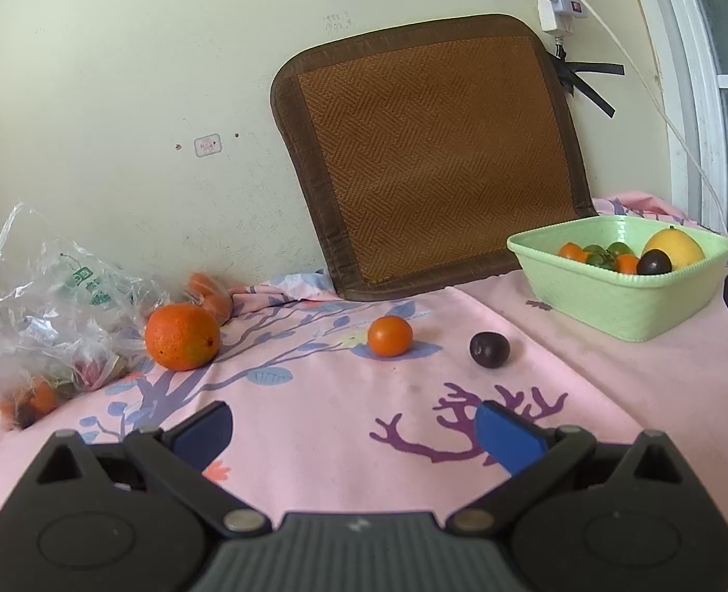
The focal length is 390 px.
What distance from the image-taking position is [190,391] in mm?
284

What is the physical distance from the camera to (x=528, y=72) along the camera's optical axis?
0.43 meters

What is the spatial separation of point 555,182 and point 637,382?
14.82 inches

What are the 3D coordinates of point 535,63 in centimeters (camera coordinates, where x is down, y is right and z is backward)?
(-32.3, 23.5, -42.4)

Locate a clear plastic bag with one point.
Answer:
(42, 315)

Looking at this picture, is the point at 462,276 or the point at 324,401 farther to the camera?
the point at 462,276

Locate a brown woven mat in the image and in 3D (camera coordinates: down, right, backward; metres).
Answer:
(431, 160), at (-0.169, 0.084, -0.457)

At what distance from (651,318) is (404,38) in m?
0.42

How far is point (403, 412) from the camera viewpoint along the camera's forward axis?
216 mm

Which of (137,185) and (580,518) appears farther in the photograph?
(137,185)

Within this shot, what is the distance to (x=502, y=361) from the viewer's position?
23.4cm

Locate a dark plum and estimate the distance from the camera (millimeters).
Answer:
(489,350), 232 millimeters

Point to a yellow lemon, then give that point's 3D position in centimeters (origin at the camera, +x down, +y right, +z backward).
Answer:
[673, 247], at (-4.1, 24.2, -22.9)

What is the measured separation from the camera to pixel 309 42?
0.41m

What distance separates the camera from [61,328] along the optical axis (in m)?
0.32

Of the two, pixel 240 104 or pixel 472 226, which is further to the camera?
pixel 472 226

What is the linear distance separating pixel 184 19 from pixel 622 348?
58.6 centimetres

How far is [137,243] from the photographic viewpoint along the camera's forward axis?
452 millimetres

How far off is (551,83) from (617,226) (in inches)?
9.48

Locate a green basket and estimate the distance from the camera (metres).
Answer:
(603,295), 0.223 metres

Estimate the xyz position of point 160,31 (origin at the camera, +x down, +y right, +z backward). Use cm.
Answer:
(-35.0, -26.3, -36.5)

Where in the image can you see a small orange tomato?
[389, 336]

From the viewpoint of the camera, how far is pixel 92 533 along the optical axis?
42 mm
